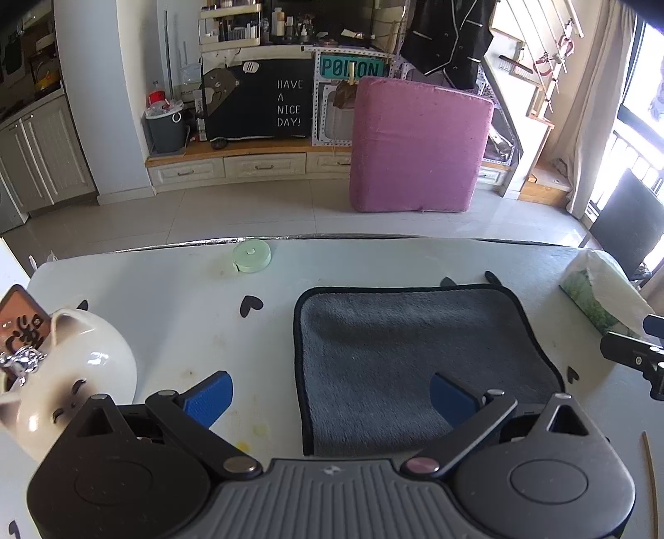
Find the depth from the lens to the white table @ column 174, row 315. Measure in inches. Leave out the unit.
13.3
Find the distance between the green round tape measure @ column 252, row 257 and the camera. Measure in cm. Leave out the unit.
38.7
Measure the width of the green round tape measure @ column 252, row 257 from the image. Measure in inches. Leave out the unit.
2.0
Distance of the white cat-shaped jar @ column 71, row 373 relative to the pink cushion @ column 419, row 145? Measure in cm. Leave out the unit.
162.5
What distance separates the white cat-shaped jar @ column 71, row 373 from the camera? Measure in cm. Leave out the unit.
19.0
